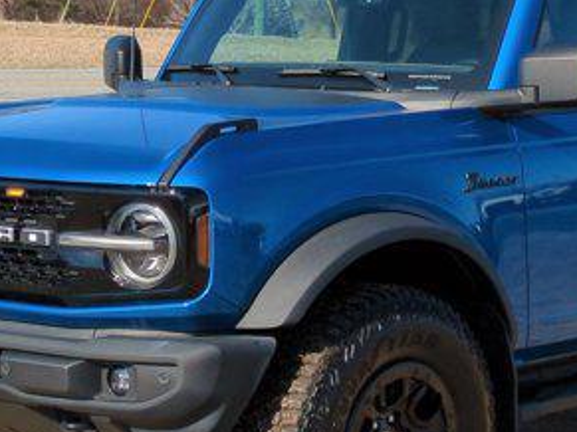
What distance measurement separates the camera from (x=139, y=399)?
4849mm

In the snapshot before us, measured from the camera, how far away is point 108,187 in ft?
16.1

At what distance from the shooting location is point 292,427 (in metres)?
5.01

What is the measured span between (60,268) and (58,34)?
47.4 metres

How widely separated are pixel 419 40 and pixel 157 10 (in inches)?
2198

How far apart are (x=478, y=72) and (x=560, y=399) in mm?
1064

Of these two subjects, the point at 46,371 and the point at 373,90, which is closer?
the point at 46,371

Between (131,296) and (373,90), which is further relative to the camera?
(373,90)

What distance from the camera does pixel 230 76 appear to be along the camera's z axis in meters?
6.38

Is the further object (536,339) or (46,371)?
(536,339)

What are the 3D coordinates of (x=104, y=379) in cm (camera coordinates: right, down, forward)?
(-48, 43, 491)

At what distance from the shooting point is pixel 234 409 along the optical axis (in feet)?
16.1

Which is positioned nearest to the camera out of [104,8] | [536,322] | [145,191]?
[145,191]

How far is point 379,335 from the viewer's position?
16.9 ft

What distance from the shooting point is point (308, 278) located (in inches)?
195

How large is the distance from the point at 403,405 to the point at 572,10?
1557 mm

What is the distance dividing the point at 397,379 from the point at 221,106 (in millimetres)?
992

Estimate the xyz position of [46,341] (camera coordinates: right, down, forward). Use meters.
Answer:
(-0.63, 0.33, 4.96)

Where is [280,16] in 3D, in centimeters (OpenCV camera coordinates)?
(-3, -70, 666)

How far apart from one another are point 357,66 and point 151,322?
5.10 feet

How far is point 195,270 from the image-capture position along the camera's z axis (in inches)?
192

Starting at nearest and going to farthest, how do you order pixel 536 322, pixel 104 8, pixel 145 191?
1. pixel 145 191
2. pixel 536 322
3. pixel 104 8

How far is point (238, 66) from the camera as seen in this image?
645 cm
